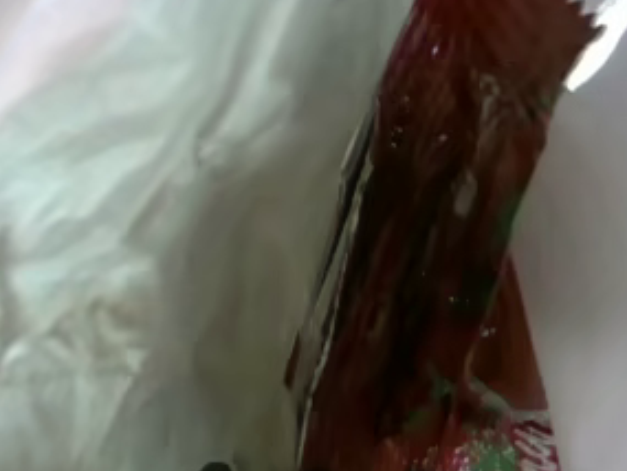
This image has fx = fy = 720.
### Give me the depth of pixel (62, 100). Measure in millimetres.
It's about 130 mm away.

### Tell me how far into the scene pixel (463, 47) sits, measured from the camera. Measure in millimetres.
Maybe 107 mm.

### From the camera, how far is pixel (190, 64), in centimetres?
I'd say 12.2 cm.

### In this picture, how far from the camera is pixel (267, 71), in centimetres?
Looks like 11.7 cm.

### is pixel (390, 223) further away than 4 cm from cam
yes

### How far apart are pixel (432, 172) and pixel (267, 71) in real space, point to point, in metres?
Close to 0.032 m.

